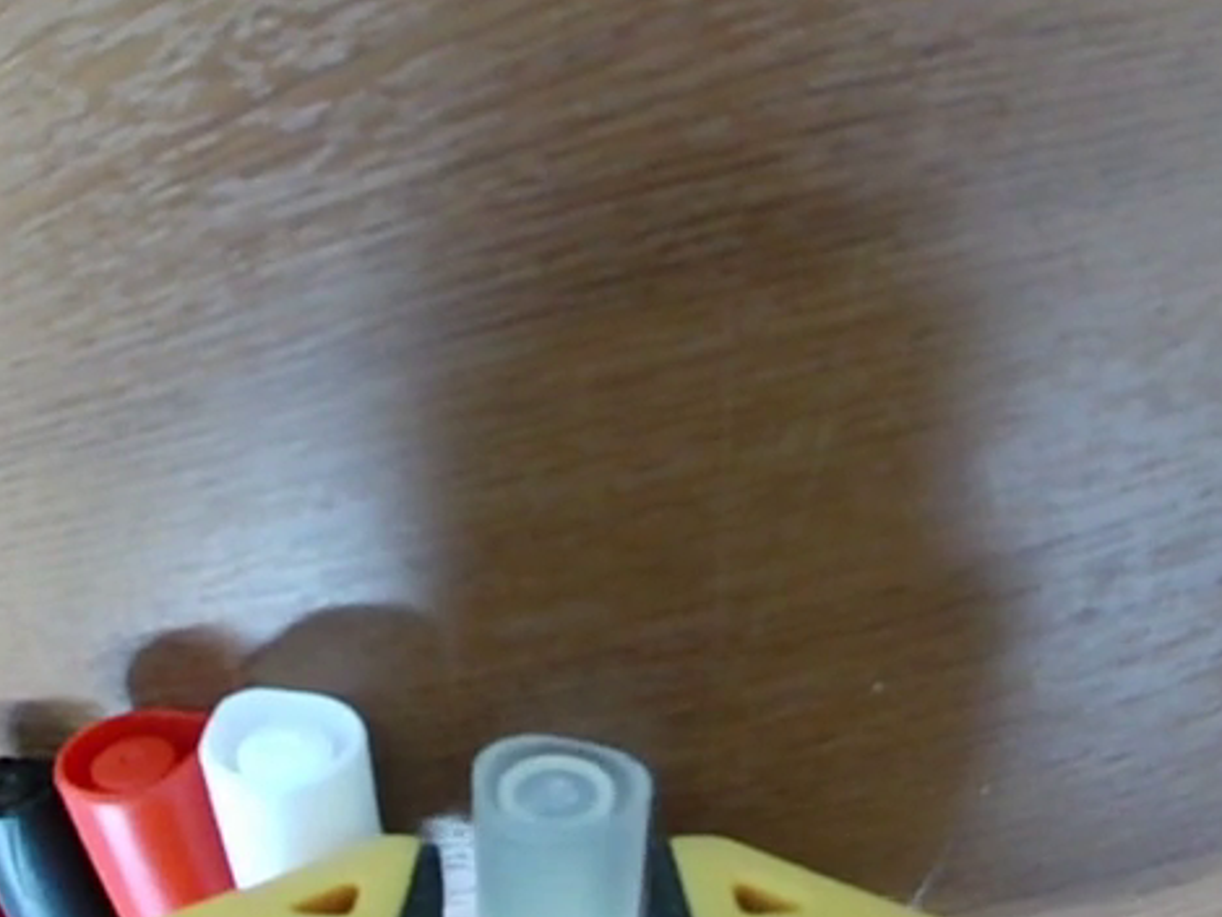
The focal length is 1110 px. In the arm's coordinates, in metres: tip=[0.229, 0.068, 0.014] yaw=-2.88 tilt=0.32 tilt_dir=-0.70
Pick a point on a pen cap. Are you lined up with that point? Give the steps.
Pen cap: pixel (24, 840)
Where the gripper would land: (597, 861)
Offset right in the image ≈ -0.062 m
Offset up in the image ≈ -0.009 m
Image right, in the arm's axes = (cos(yaw), sin(yaw)) = (cos(-2.88), sin(-2.88)) = (-0.966, -0.259)
Image up, in the arm's axes = (-sin(yaw), cos(yaw)) = (0.259, -0.966)
Move = offset right × image right + offset up × image up = -0.062 × (-0.966, -0.259) + (-0.009) × (0.259, -0.966) = (0.058, 0.025) m
Goal = tip + move = (0.229, 0.068) + (0.058, 0.025) = (0.287, 0.093) m
Distance to move = √(0.058² + 0.025²) = 0.063 m
Lined up (within 0.02 m)? 0.063 ≥ 0.02, so no
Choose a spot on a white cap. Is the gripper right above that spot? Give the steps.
White cap: pixel (285, 756)
Where the gripper would land: (597, 861)
Offset right in the image ≈ -0.027 m
Offset up in the image ≈ 0.009 m
Image right, in the arm's axes = (cos(yaw), sin(yaw)) = (cos(-2.88), sin(-2.88)) = (-0.966, -0.259)
Image up, in the arm's axes = (-sin(yaw), cos(yaw)) = (0.259, -0.966)
Move = offset right × image right + offset up × image up = -0.027 × (-0.966, -0.259) + 0.009 × (0.259, -0.966) = (0.028, -0.002) m
Goal = tip + move = (0.229, 0.068) + (0.028, -0.002) = (0.257, 0.066) m
Distance to move = √(0.028² + (-0.002)²) = 0.028 m
Lined up (within 0.02 m)? 0.028 ≥ 0.02, so no
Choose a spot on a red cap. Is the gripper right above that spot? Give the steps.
Red cap: pixel (131, 785)
Where the gripper would land: (597, 861)
Offset right in the image ≈ -0.045 m
Offset up in the image ≈ 0.003 m
Image right, in the arm's axes = (cos(yaw), sin(yaw)) = (cos(-2.88), sin(-2.88)) = (-0.966, -0.259)
Image up, in the arm's axes = (-sin(yaw), cos(yaw)) = (0.259, -0.966)
Move = offset right × image right + offset up × image up = -0.045 × (-0.966, -0.259) + 0.003 × (0.259, -0.966) = (0.044, 0.009) m
Goal = tip + move = (0.229, 0.068) + (0.044, 0.009) = (0.273, 0.077) m
Distance to move = √(0.044² + 0.009²) = 0.045 m
Lined up (within 0.02 m)? 0.045 ≥ 0.02, so no
